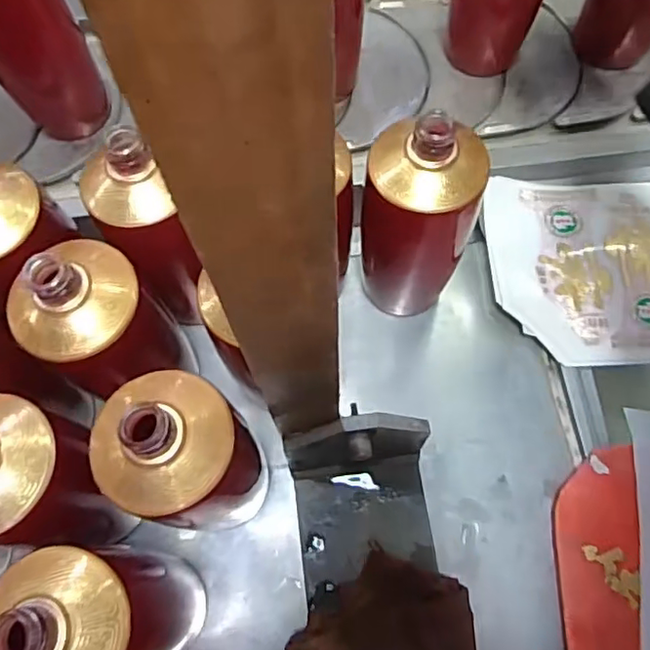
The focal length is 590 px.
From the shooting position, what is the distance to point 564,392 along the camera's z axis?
49.2 cm

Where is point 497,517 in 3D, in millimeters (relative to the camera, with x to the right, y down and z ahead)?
(136, 153, 467)

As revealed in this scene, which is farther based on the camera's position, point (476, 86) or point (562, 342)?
point (476, 86)

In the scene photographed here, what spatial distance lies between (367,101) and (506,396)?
0.307m

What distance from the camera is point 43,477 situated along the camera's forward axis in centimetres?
31.5

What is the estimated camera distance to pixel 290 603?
43.9cm

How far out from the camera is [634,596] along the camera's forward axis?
16.82 inches

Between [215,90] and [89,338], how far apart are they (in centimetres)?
26.9

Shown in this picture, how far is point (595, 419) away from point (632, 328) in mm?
89

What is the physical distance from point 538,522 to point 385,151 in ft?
0.999

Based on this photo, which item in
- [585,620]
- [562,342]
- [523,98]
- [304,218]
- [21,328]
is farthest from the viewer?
[523,98]

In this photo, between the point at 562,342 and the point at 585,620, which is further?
the point at 562,342

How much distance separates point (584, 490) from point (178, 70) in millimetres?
451

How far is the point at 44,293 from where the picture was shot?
324 millimetres

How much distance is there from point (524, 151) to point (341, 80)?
0.180m

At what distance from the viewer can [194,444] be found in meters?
0.307

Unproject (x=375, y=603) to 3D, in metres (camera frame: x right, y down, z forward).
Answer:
(0.034, 0.188, 0.398)

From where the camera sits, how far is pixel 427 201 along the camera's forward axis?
377mm

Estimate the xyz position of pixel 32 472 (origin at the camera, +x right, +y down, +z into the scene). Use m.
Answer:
(-0.155, 0.078, 0.312)

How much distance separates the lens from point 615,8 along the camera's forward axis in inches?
21.07

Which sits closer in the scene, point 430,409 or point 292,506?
point 292,506

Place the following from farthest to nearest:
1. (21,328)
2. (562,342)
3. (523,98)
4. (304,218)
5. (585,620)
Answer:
1. (523,98)
2. (562,342)
3. (585,620)
4. (21,328)
5. (304,218)

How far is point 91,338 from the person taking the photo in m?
0.347
